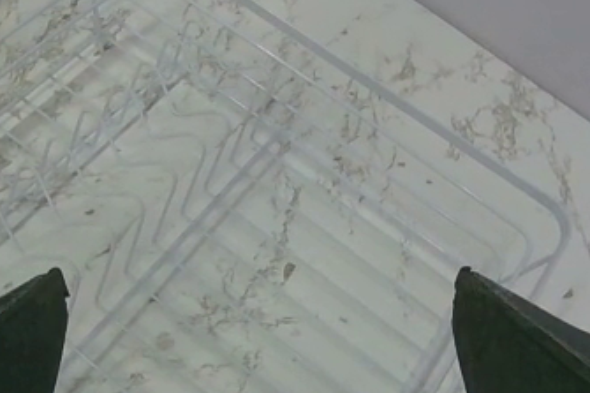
<question>The dish rack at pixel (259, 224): nearer than 900 mm to the end effector's fingertips?</question>
<answer>yes</answer>
